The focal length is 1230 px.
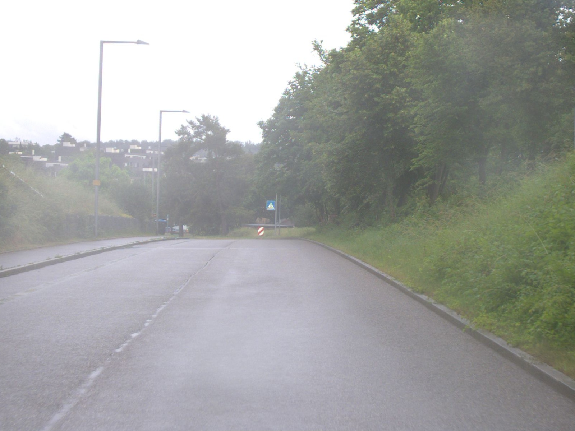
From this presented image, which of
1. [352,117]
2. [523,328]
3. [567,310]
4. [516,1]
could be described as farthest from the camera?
[352,117]

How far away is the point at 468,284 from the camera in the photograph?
17272 mm

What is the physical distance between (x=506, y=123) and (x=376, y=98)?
26.6ft

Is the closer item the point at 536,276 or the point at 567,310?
the point at 567,310

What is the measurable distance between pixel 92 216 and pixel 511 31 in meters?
22.7

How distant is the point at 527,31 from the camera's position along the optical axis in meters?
32.1

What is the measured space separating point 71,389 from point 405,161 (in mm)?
46192

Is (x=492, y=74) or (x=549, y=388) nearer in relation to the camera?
(x=549, y=388)

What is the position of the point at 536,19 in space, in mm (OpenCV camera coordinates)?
(6283, -4921, 31134)

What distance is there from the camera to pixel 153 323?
594 inches

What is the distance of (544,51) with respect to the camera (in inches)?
1227

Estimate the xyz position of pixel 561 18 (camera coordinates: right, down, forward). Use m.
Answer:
(7.03, -5.02, 31.74)

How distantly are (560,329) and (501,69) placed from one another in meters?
22.7

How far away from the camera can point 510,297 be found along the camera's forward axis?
1444 cm

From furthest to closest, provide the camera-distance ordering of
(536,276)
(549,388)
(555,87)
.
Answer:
(555,87)
(536,276)
(549,388)

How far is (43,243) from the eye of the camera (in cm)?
3612

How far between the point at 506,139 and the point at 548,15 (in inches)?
395

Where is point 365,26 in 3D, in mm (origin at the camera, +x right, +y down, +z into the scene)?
(3981, -9572, 62593)

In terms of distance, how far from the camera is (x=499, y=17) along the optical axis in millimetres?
33068

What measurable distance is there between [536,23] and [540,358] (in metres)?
21.3

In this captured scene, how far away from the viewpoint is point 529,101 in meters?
32.6

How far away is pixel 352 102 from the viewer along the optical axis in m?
58.0
